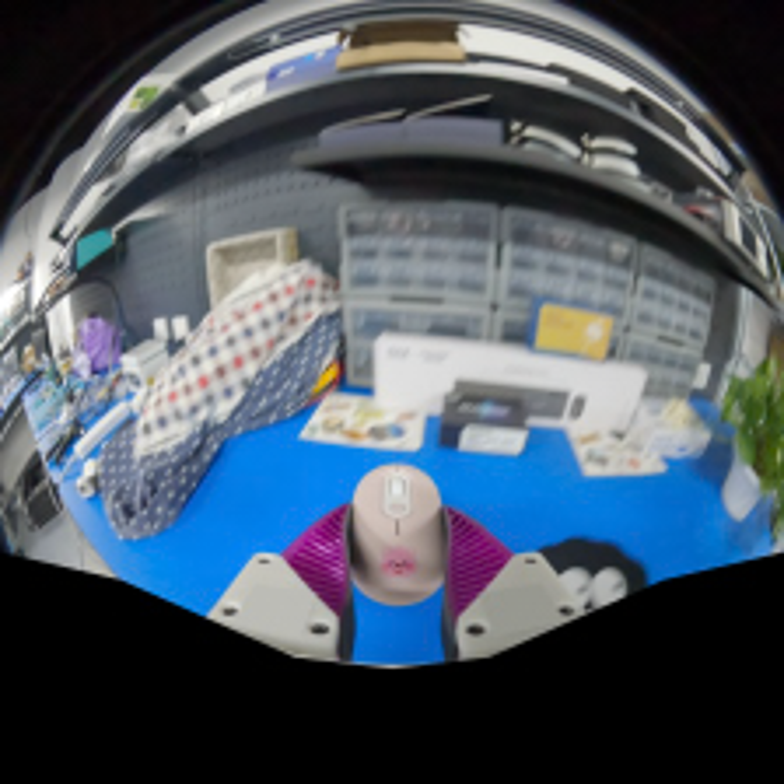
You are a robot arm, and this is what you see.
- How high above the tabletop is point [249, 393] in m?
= 0.075
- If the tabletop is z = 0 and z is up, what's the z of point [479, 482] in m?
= 0.000
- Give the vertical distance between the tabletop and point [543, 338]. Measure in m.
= 0.176
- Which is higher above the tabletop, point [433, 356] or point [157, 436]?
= point [433, 356]
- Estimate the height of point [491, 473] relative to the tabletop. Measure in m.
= 0.000
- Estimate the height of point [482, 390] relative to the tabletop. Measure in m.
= 0.067
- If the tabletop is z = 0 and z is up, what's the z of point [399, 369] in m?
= 0.092
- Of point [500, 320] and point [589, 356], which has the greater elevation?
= point [500, 320]
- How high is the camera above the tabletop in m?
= 0.324
